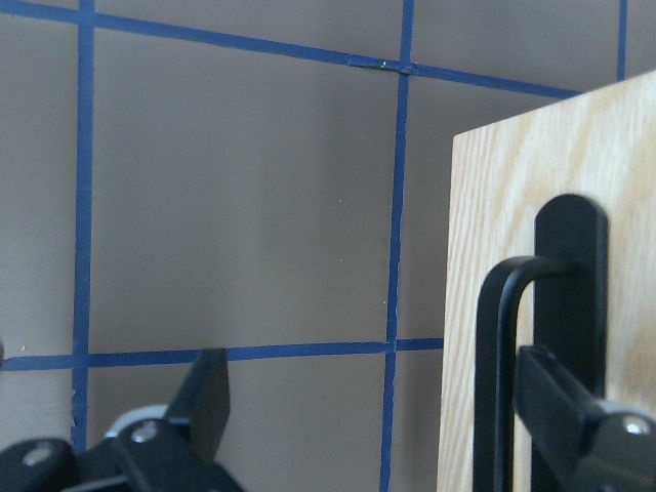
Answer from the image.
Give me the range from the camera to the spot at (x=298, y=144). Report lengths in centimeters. Maybe 38.1 cm.
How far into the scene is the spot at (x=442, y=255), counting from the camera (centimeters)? Depth: 42.6 cm.
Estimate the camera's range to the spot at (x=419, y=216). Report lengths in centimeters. Its depth is about 41.7 cm.
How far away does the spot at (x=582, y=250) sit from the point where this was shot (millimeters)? About 163 mm.
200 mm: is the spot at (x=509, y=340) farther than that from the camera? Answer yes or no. no
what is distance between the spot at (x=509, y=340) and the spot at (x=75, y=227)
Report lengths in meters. It comes to 0.304 m.
